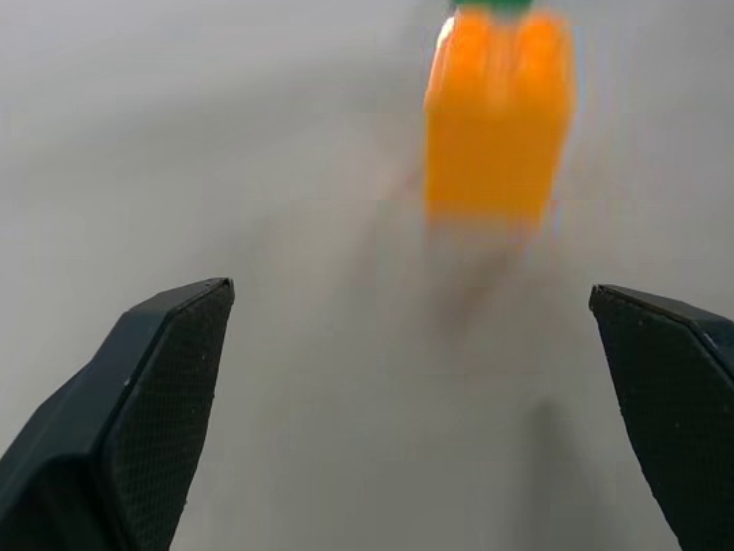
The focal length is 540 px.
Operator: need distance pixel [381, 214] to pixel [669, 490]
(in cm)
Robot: 9.8 centimeters
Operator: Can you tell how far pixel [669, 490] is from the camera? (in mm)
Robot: 75 millimeters
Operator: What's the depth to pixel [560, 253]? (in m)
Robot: 0.132 meters
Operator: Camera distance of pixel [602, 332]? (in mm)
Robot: 96 millimeters
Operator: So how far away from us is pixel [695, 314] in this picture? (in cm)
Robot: 7.5 centimeters
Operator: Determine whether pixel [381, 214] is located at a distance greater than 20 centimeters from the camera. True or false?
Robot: false
